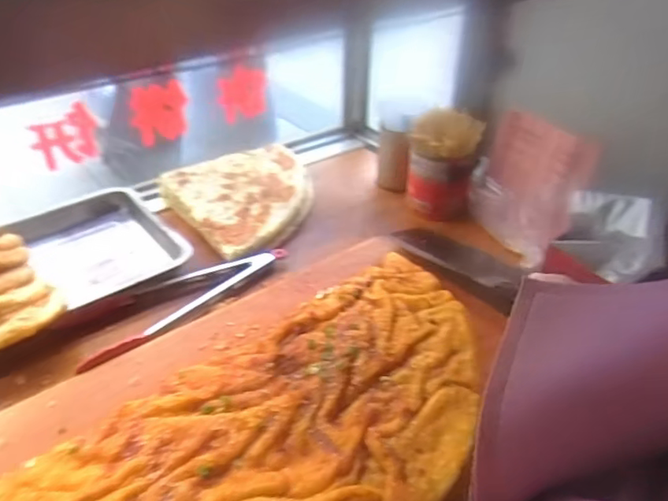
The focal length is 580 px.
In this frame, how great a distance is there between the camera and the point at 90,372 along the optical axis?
25.08 inches

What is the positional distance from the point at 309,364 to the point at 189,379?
0.391 feet

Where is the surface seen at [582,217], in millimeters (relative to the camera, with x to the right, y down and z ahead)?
(354, -48, 822)

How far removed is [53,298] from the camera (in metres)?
0.694

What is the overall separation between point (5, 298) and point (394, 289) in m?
0.450

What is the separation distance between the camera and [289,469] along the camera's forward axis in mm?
500

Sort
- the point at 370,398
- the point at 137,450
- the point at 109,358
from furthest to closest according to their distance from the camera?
the point at 109,358, the point at 370,398, the point at 137,450

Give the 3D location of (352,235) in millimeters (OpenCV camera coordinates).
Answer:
(30, -25, 927)

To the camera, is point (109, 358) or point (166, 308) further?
point (166, 308)

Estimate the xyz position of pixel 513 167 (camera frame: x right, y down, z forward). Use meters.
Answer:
(0.278, -0.129, 0.897)

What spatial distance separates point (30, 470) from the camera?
49.6 cm

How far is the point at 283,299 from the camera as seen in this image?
0.735m

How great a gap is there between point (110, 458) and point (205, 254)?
36.3 centimetres

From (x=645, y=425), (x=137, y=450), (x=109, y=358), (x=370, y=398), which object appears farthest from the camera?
(x=109, y=358)

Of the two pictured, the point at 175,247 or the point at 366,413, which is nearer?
the point at 366,413

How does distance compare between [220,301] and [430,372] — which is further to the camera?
[220,301]

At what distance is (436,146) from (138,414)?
22.21 inches

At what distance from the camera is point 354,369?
58.1 centimetres

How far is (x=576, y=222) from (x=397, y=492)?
510 mm

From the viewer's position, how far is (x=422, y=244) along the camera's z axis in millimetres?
812

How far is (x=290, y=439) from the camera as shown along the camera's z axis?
0.523 m

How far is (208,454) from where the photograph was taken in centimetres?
50.3

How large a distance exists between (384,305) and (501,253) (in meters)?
0.289
